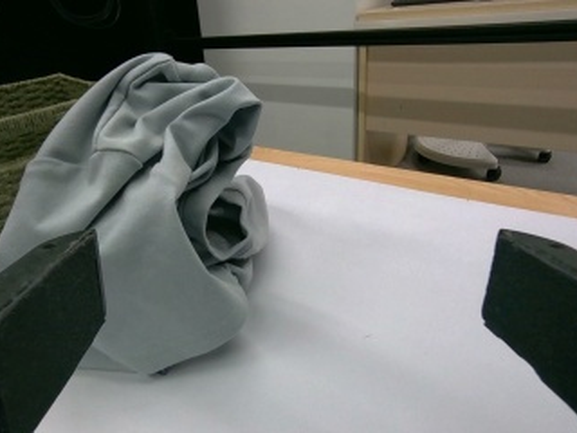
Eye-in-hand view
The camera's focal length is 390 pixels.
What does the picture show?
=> A crumpled piece of fabric sits on a white tabletop with a wooden edge, seen between two dark gripper fingers, with a knitted green item at the left and part of a room behind.
Looking at this photo, would you say the spot at (289, 74) is nearer to the camera than the spot at (190, 260)? Write 1 for yes and 0 for no.
=> 0
I want to know how far the spot at (329, 163) is from the camera.
=> About 22.4 inches.
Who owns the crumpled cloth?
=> The photo doesn't show who owns it.
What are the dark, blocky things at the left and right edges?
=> They look like the fingers of the gripper.
